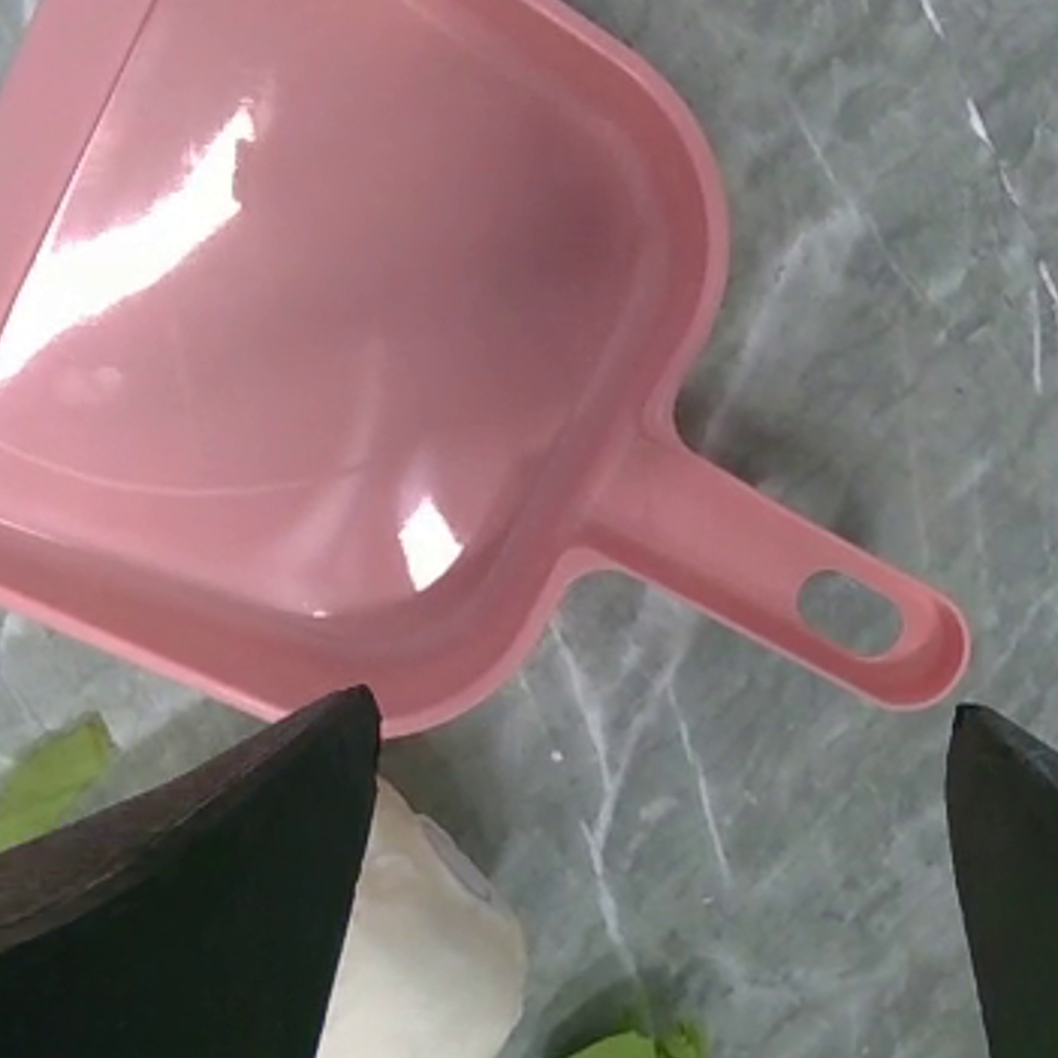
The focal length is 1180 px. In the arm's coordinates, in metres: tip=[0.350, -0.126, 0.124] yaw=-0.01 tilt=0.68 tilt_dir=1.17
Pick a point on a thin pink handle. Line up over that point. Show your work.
Thin pink handle: at (682, 525)
Spot straight below the gripper: (554, 573)
Error right in the image ≈ 0.025 m
Error up in the image ≈ 0.008 m
Image right, in the arm's axes = (cos(yaw), sin(yaw)) = (cos(-0.01), sin(-0.01)) = (1.000, -0.010)
Image up, in the arm's axes = (-sin(yaw), cos(yaw)) = (0.010, 1.000)
Move = error right × image right + error up × image up = 0.025 × (1.000, -0.010) + 0.008 × (0.010, 1.000) = (0.025, 0.008) m
Target = tip + move = (0.350, -0.126) + (0.025, 0.008) = (0.375, -0.118) m
Length of the move = √(0.025² + 0.008²) = 0.026 m
Lined up already (within 0.02 m)? 0.026 ≥ 0.02, so no
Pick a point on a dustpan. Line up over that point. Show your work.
Dustpan: at (305, 321)
Spot straight below the gripper: (554, 573)
Error right in the image ≈ -0.042 m
Error up in the image ≈ 0.047 m
Image right, in the arm's axes = (cos(yaw), sin(yaw)) = (cos(-0.01), sin(-0.01)) = (1.000, -0.010)
Image up, in the arm's axes = (-sin(yaw), cos(yaw)) = (0.010, 1.000)
Move = error right × image right + error up × image up = -0.042 × (1.000, -0.010) + 0.047 × (0.010, 1.000) = (-0.042, 0.047) m
Target = tip + move = (0.350, -0.126) + (-0.042, 0.047) = (0.308, -0.079) m
Length of the move = √((-0.042)² + 0.047²) = 0.063 m
Lined up already (within 0.02 m)? 0.063 ≥ 0.02, so no
